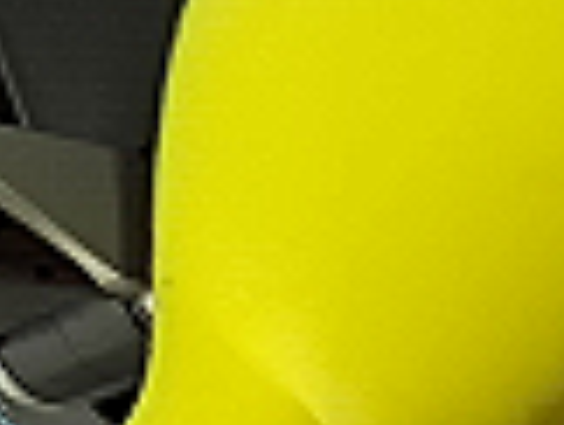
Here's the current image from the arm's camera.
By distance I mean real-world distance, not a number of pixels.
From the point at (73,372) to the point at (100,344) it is 3.7 cm.
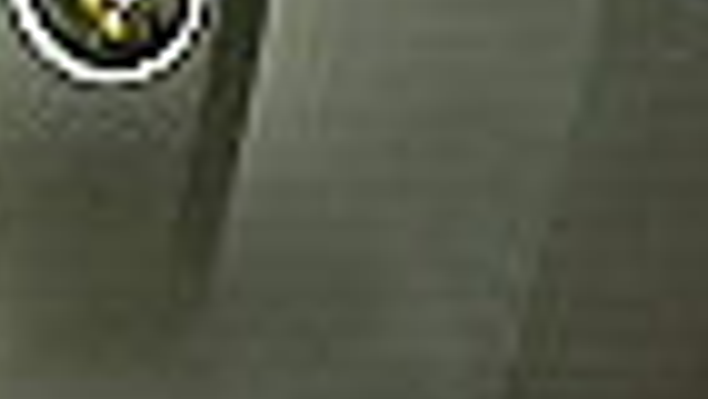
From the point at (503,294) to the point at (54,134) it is 16.9 cm.
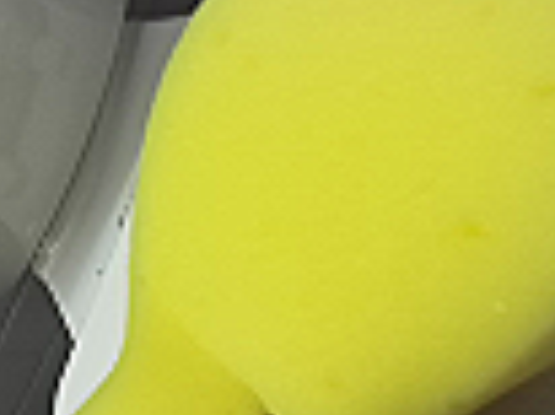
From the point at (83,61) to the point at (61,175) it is 8.2 cm.
